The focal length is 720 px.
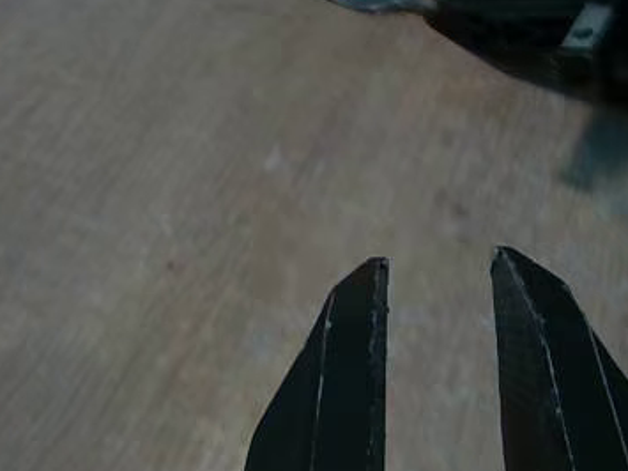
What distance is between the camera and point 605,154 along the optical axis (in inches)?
9.21

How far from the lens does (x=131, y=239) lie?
22.5 cm

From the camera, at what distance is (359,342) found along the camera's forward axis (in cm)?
8.4

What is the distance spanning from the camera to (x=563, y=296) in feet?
0.286

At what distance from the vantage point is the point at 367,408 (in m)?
0.075

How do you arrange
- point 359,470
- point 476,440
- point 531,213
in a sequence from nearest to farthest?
1. point 359,470
2. point 476,440
3. point 531,213

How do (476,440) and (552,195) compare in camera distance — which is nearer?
(476,440)

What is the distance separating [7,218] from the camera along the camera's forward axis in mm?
232

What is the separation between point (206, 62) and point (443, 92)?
3.51 inches

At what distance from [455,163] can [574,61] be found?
0.050 metres

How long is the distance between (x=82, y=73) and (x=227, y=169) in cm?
7.6

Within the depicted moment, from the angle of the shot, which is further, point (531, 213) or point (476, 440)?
point (531, 213)

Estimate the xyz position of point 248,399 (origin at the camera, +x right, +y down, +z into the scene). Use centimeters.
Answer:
(-1.6, 4.2, 19.2)

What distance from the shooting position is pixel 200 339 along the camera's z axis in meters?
0.203

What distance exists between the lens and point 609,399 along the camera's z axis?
7.5 centimetres

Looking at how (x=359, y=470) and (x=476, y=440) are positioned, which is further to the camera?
(x=476, y=440)

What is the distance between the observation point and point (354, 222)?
22.3cm

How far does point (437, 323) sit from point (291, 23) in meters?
0.141

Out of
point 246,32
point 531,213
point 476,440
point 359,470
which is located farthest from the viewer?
point 246,32

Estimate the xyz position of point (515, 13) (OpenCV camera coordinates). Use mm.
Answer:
(70, -77, 241)

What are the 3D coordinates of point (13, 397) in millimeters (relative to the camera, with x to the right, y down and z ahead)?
(-77, 41, 197)

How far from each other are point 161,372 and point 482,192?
0.110 m

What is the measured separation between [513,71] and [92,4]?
0.171 m
